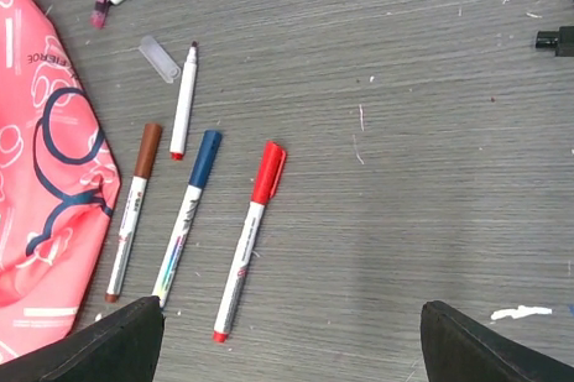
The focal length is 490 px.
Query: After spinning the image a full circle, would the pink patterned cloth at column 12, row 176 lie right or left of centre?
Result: left
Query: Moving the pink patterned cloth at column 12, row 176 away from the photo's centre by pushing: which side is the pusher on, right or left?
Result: right
